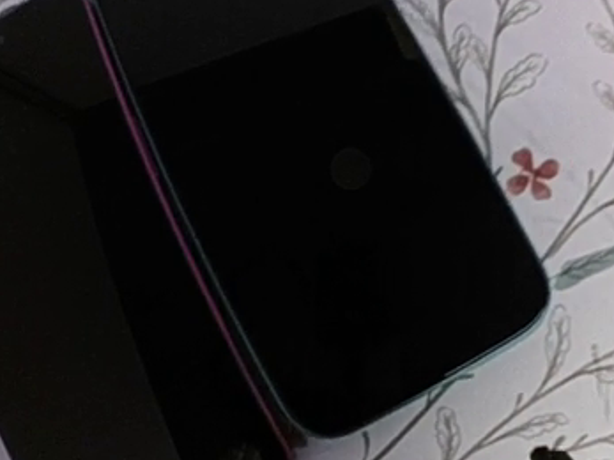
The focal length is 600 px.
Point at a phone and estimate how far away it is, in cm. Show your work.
Location: (370, 260)
Edges: (182, 212), (432, 71)
Span in the image = sqrt((432 - 182)^2 + (212 - 71)^2) = 287 px
Actual span ≈ 7.0 cm
Distance from the camera = focal length * actual span / span in the image = 600 * 7.0 / 287 = 14.6 cm
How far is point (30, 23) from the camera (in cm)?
14.2
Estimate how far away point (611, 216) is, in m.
0.153
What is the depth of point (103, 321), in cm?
13.2
